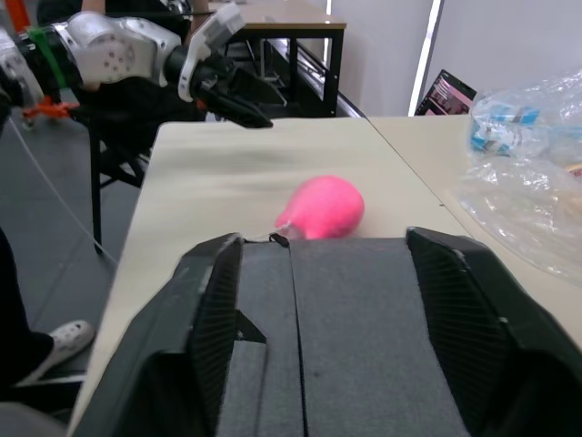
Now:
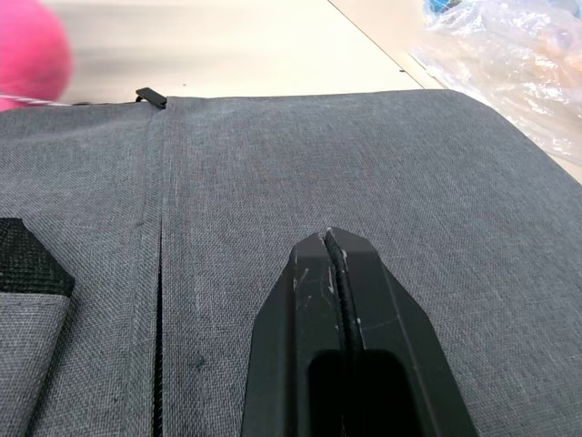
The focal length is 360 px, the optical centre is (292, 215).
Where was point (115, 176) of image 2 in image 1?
[271, 289]
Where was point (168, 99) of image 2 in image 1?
[290, 243]
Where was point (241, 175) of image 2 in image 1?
[330, 292]
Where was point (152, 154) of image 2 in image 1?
[287, 278]
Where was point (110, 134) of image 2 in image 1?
[266, 265]
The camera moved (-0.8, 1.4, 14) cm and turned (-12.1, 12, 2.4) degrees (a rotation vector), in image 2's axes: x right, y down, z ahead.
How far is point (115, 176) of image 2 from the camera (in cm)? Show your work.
Match in image 1: (271, 289)
Lens distortion: small
With the camera's turn undone = (271, 289) rotated by (12.1, -12, -2.4) degrees = (196, 215)
Parallax in x = 196 - 115 = 81 px
Pixels from centre = 196 - 292 = -96 px
Depth = (focal length * move right - pixels from centre * move ahead) / parallax = (360 * (-0.8) - (-96) * 14) / 81 = (-288 - (-1344)) / 81 = 1056 / 81 = 13.0 cm
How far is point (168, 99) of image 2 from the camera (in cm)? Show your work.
Match in image 1: (290, 243)
Lens distortion: small
With the camera's turn undone = (290, 243) rotated by (12.1, -12, -2.4) degrees = (212, 168)
Parallax in y = 168 - 99 = 69 px
Pixels from centre = 168 - 215 = -47 px
Depth = (focal length * move down - pixels from centre * move ahead) / parallax = (360 * 1.4 - (-47) * 14) / 69 = (504 - (-658)) / 69 = 1162 / 69 = 16.8 cm
